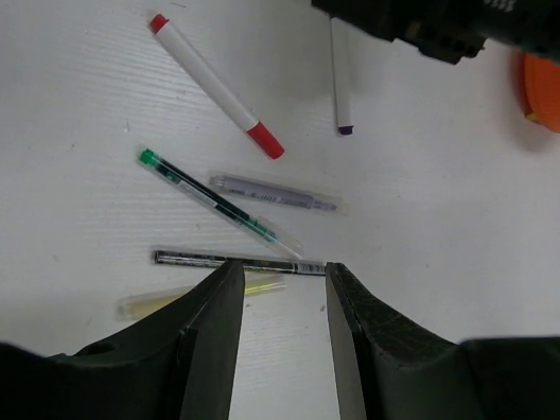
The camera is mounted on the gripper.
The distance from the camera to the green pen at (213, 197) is 29cm.
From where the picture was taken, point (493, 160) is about 45cm away.
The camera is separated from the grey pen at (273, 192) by 31cm.
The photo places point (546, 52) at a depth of 21cm.
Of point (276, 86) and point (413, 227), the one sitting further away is point (413, 227).
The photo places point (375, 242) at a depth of 37cm.
